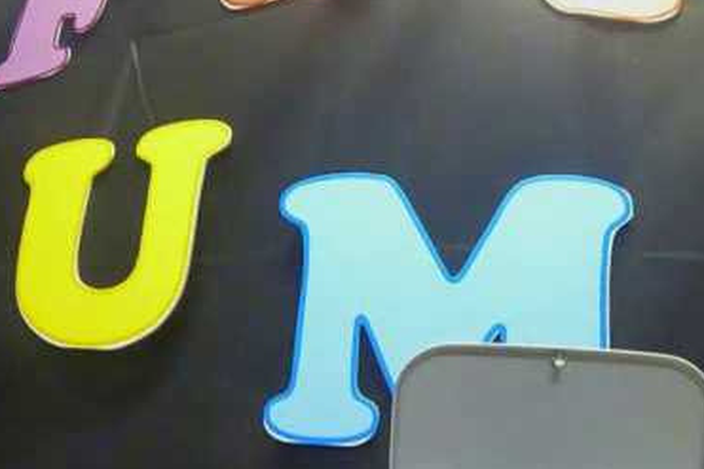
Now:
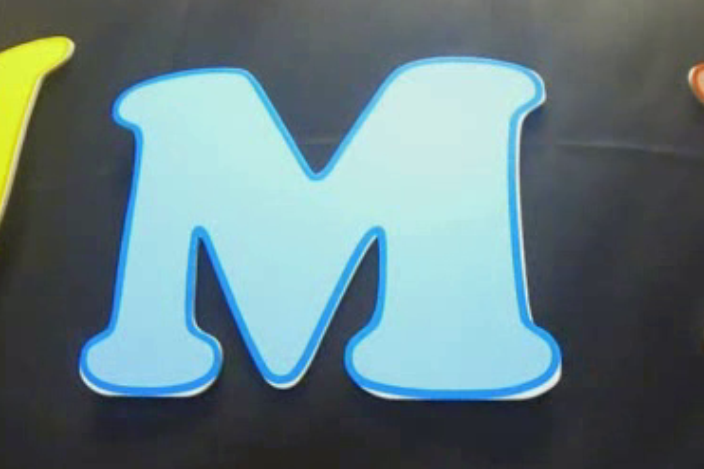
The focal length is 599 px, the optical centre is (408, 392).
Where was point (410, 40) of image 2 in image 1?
[523, 153]
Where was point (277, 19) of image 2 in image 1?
[410, 124]
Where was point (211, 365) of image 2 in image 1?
[371, 424]
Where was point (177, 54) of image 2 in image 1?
[326, 151]
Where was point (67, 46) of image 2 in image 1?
[225, 132]
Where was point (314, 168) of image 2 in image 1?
[451, 271]
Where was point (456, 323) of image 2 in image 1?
hidden
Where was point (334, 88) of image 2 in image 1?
[462, 197]
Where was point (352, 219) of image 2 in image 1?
[481, 315]
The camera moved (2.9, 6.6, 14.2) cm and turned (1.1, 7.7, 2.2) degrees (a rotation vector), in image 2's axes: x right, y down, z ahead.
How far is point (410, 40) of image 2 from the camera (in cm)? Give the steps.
Same point in image 1: (523, 153)
Lens distortion: too large to triangulate
Estimated depth ≈ 40.3 cm
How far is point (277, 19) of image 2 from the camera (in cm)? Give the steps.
Same point in image 1: (410, 124)
Lens distortion: too large to triangulate
Estimated depth ≈ 40.7 cm
